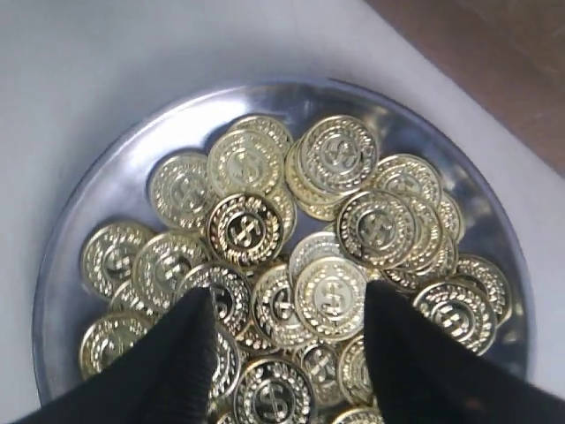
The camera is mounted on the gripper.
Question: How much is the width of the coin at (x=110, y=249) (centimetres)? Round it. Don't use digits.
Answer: two centimetres

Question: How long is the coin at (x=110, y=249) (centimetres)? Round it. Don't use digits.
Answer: three centimetres

